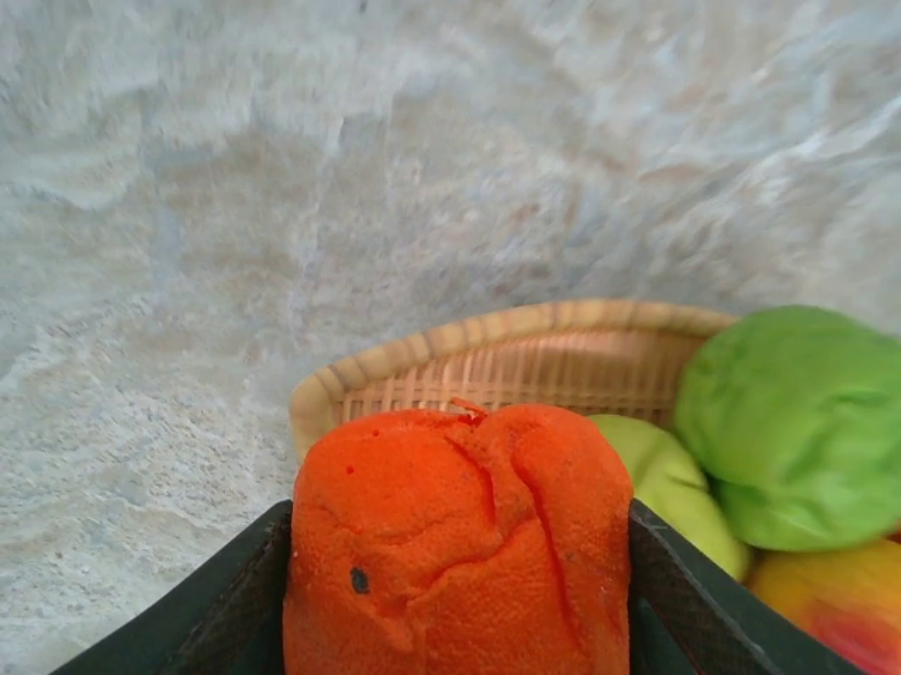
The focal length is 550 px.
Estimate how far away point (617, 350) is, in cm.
19.8
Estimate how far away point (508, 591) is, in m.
0.073
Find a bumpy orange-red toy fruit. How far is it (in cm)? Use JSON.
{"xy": [458, 540], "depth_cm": 7.5}
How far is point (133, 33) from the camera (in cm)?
20.7
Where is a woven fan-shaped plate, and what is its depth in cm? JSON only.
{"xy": [465, 359], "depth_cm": 18.2}
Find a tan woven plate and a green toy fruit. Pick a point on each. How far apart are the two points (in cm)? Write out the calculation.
Tan woven plate: at (563, 359), depth ≈ 19.5 cm
Green toy fruit: at (796, 423), depth ≈ 14.2 cm
Gap across the image ≈ 5.2 cm
Depth gap = 19.5 - 14.2 = 5.3 cm
Straight-line distance = √(gap across the image² + depth gap²) = √(5.2² + 5.3²) = 7.4 cm
